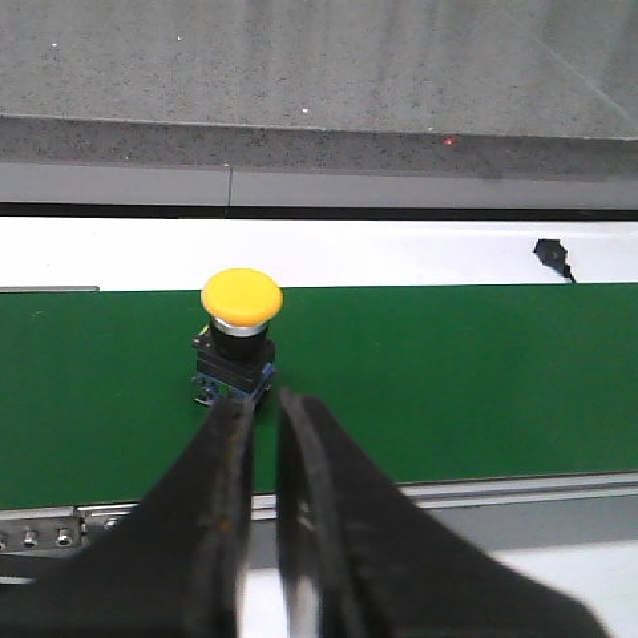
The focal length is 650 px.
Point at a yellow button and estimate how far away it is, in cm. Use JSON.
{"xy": [239, 295], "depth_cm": 31.3}
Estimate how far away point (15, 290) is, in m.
0.40
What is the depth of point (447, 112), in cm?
60.2
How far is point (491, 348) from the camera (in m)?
0.40
